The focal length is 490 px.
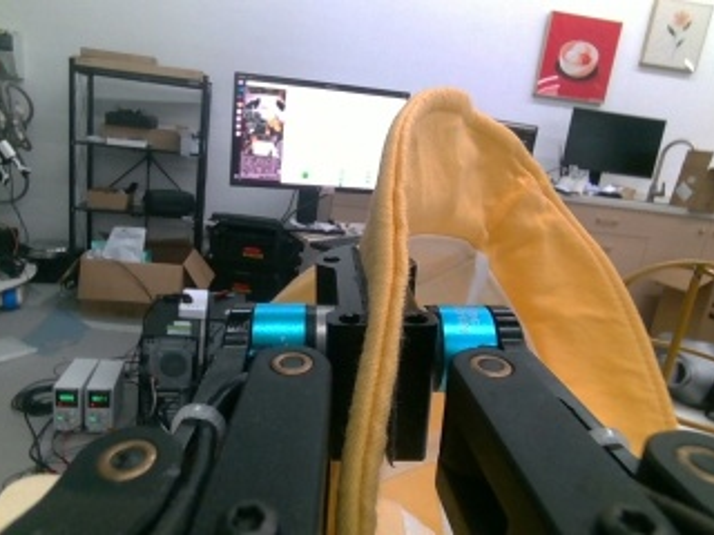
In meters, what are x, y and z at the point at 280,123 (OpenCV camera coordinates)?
(-0.260, -0.482, 1.606)

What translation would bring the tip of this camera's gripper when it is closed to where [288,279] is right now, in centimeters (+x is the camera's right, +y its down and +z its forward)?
(-39.5, 6.3, 265.2)

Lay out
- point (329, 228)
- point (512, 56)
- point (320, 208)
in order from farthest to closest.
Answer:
point (512, 56)
point (320, 208)
point (329, 228)

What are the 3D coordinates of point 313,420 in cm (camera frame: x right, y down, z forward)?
(-0.6, 1.9, 6.1)

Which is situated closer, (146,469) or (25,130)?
(146,469)

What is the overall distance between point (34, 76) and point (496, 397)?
329.7 centimetres

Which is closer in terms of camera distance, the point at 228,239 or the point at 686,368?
the point at 686,368

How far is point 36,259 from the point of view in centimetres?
253.4

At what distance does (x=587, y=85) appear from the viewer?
10.682 ft

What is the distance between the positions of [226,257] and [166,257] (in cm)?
37.3

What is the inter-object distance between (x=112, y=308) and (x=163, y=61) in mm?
1449

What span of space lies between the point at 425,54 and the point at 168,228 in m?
1.87

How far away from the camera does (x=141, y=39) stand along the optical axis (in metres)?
2.64

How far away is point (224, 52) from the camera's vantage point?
2.74 m

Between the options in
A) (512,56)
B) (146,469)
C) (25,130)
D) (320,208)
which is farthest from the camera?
(512,56)

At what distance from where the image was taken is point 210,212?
294.0 centimetres

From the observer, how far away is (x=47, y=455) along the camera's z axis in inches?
51.80

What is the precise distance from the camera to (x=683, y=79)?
3.34 m

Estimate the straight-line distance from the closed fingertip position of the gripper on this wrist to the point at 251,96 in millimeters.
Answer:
1585

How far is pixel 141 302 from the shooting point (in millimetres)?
2295

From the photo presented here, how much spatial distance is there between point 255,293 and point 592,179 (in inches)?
88.63

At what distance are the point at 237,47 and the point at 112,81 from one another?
0.76 m

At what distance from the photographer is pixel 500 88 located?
312.1 centimetres

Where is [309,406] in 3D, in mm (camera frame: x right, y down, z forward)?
(-6, 18, 63)

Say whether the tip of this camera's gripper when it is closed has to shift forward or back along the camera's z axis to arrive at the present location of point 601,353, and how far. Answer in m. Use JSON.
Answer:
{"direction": "forward", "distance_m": 0.074}

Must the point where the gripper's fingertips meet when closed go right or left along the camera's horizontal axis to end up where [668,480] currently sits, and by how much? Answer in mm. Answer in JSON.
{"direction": "right", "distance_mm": 33}

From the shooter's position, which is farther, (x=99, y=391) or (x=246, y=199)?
(x=246, y=199)
